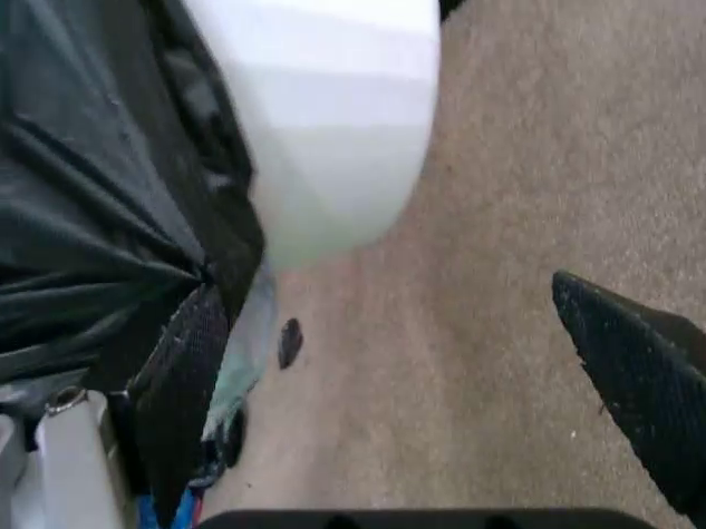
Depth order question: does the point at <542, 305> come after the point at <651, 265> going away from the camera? Yes
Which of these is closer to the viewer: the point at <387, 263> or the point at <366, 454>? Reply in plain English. I'd say the point at <366, 454>.
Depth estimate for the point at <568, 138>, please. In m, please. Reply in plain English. Roughly 0.345 meters from the viewpoint.
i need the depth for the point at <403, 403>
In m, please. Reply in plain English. I'd estimate 0.393 meters.
